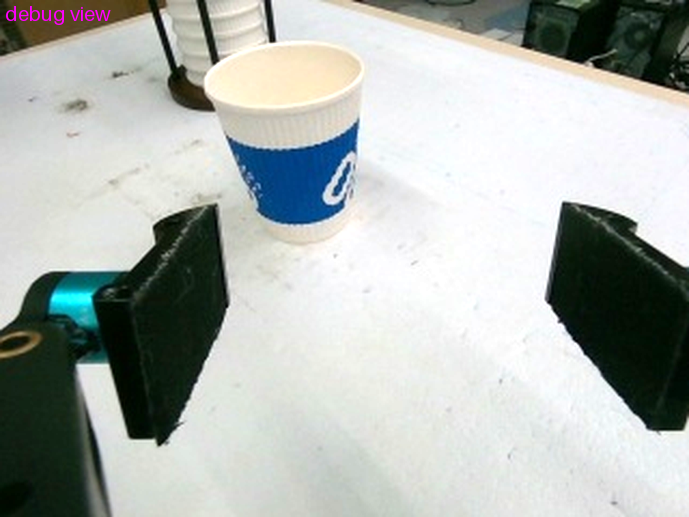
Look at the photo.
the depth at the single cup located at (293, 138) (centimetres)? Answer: Around 21.7 cm.
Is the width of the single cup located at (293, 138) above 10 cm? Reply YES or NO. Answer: NO.
